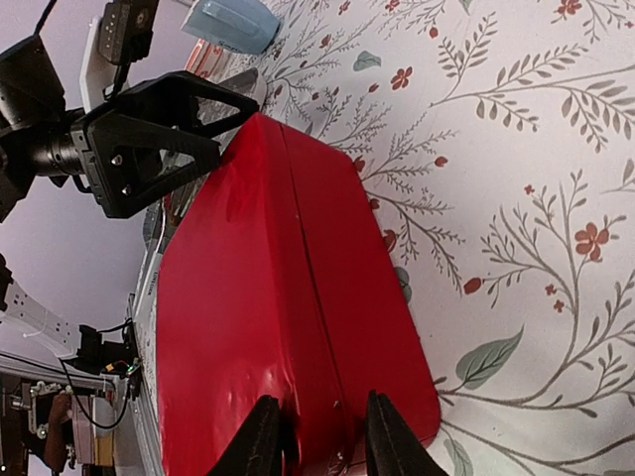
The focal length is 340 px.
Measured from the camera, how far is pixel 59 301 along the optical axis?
661 millimetres

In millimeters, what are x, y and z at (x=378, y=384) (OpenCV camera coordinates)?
(21, 52, 109)

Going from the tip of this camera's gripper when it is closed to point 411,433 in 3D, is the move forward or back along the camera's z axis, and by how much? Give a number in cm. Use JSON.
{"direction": "back", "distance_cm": 2.5}

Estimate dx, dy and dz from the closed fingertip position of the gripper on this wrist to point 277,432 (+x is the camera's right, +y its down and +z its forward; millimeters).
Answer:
(-13, 0, -14)

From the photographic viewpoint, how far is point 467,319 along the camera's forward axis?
0.124 metres

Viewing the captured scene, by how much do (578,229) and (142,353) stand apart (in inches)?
25.30

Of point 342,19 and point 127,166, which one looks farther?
point 342,19

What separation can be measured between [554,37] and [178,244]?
0.834 ft

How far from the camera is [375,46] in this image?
20.7 centimetres

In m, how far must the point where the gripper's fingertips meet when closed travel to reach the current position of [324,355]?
0.018

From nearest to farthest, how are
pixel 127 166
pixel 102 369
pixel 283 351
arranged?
1. pixel 283 351
2. pixel 127 166
3. pixel 102 369

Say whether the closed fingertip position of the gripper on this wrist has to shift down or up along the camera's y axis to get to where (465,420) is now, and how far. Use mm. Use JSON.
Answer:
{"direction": "down", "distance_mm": 21}

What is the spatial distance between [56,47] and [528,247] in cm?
86.0

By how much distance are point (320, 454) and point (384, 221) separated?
4.59 inches

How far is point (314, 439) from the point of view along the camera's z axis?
84mm

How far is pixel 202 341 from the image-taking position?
14.9 centimetres

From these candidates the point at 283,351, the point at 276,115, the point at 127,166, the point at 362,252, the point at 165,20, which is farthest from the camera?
the point at 165,20

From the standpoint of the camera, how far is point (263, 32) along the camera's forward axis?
1.159 feet

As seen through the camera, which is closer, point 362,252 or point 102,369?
point 362,252

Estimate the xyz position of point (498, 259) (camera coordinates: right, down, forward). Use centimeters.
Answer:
(7.0, 0.9, 12.0)

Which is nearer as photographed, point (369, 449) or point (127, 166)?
point (369, 449)

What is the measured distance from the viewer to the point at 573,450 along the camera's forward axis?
0.076 m

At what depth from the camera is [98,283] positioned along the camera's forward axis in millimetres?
716

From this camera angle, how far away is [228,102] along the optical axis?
235 millimetres

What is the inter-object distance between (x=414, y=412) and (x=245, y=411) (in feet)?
0.201

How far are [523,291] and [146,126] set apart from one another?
0.198 m

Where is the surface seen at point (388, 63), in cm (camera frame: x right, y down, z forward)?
(4.4, -11.0, 19.3)
